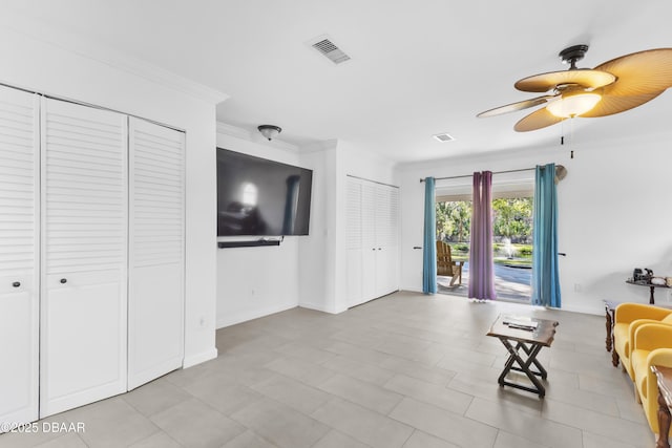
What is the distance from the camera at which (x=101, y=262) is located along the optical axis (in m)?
2.40

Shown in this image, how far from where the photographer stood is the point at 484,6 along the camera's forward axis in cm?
188

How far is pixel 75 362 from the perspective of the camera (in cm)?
228

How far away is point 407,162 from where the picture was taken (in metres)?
6.37

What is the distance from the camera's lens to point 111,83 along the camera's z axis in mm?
2436

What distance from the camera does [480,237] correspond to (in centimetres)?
571

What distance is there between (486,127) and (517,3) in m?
2.43

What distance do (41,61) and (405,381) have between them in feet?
11.8

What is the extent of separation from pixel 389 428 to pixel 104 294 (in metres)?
2.28

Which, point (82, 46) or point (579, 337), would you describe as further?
point (579, 337)

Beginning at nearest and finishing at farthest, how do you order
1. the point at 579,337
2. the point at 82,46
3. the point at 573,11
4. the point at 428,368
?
the point at 573,11 → the point at 82,46 → the point at 428,368 → the point at 579,337

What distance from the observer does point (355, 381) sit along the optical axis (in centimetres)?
274

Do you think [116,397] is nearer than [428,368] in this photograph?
Yes

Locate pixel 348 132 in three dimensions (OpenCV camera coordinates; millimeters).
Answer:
(168, -1271, 4449)

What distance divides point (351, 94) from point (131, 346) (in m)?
2.94

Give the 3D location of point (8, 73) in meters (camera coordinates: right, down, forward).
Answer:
(-2.05, -0.94, 2.00)

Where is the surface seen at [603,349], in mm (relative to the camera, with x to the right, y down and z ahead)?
(2888, 1362, 3455)

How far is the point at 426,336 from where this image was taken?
3.89 m

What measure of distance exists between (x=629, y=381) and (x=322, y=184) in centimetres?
406

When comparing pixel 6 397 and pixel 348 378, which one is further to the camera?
pixel 348 378

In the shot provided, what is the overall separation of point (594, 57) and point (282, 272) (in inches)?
169

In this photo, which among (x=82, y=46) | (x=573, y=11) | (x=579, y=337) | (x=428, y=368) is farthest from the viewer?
(x=579, y=337)

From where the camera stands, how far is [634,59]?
1.54m
